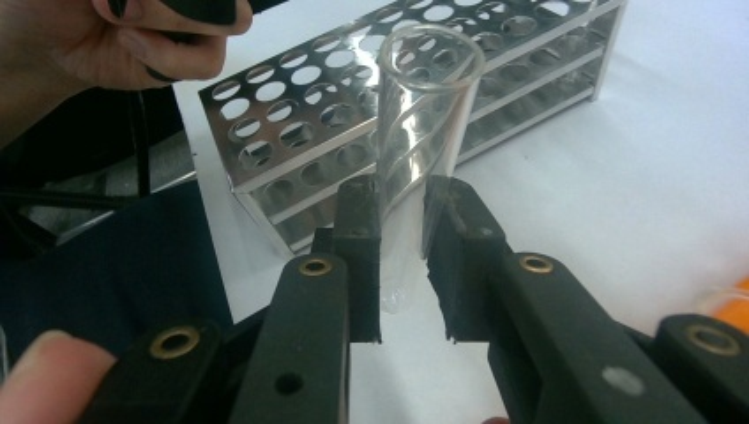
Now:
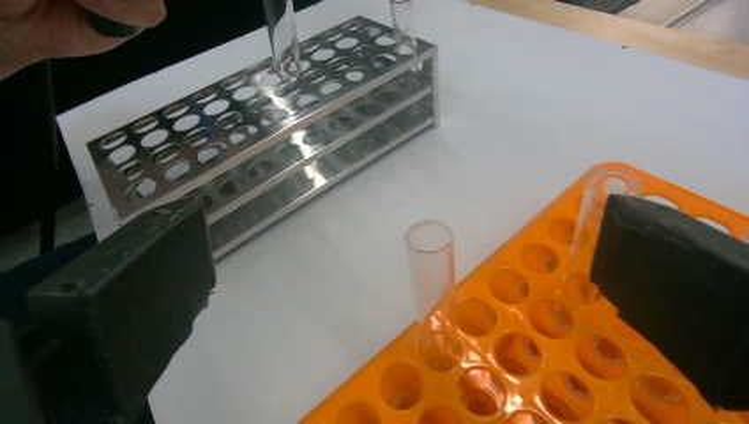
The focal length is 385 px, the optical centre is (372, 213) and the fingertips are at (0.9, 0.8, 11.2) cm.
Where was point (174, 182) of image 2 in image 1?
[293, 149]
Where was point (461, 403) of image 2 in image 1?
out of view
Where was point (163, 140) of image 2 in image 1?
[280, 94]
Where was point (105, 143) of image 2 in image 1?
[217, 93]
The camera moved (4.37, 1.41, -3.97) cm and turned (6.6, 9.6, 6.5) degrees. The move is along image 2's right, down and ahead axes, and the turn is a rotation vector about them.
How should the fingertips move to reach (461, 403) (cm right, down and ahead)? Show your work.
In image 1: out of view, so can't triangulate
Depth ≈ 14.9 cm
Right of the camera = (x - centre x) × depth / focal length = (461 - 372) × 14.9 / 385 = 3.4 cm
Down from the camera = (y - centre y) × depth / focal length = (403 - 213) × 14.9 / 385 = 7.4 cm
Offset = (right, down, depth) - fingertips = (3.4, 7.4, 14.9) - (0.9, 0.8, 11.2) = (2.5, 6.6, 3.7) cm
Is that point where the fingertips would close? no
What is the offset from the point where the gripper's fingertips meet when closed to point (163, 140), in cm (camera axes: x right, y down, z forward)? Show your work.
In image 1: (280, 94)
Lens distortion: small
Without the rotation = (280, 94) rotated by (-6.6, -9.6, -6.5) degrees = (201, 151)
Parallax in x = 201 - 163 = 38 px
Pixels from centre = 201 - 372 = -171 px
Depth = (focal length × move right - pixels from centre × move ahead) / parallax = (385 × 4.37 - (-171) × (-3.97)) / 38 = (1682.45 - 678.87) / 38 = 1003.58 / 38 = 26.4 cm
Right of the camera ≈ -14.6 cm
Down from the camera ≈ -5.0 cm
Offset = (right, down, depth) - fingertips = (-14.6, -5.0, 26.4) - (0.9, 0.8, 11.2) = (-15.5, -5.8, 15.2) cm
Is that point where the fingertips would close? no
